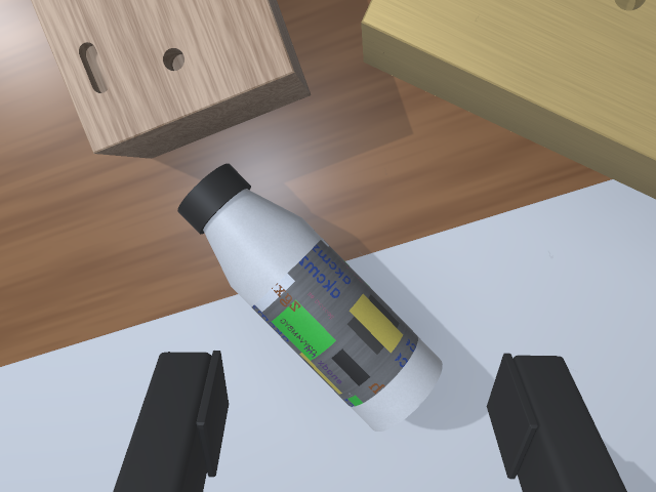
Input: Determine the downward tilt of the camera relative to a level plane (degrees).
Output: 81
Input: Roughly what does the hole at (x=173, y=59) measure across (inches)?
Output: 0.3
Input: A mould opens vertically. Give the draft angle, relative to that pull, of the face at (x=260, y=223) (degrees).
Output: 52
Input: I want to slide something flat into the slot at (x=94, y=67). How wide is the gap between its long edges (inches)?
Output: 0.3
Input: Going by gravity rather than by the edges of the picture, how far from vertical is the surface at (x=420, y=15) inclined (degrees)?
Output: 90
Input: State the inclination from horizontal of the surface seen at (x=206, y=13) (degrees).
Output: 0
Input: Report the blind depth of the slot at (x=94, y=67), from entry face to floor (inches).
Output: 0.2
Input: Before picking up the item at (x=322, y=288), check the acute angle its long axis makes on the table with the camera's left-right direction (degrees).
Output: 46
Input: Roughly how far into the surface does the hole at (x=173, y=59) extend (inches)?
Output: 0.4
